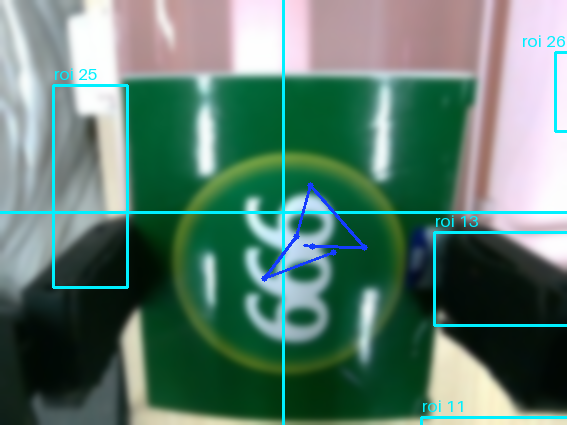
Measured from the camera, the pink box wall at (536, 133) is 20.9 cm away.
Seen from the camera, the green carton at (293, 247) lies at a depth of 8.5 cm.
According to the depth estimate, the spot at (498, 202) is 21.3 cm from the camera.
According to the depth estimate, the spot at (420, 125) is 8.0 cm from the camera.
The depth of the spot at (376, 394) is 9.5 cm.
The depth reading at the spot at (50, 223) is 36.3 cm.
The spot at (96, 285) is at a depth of 6.9 cm.
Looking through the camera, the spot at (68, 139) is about 34.3 cm away.
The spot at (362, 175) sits 8.2 cm from the camera.
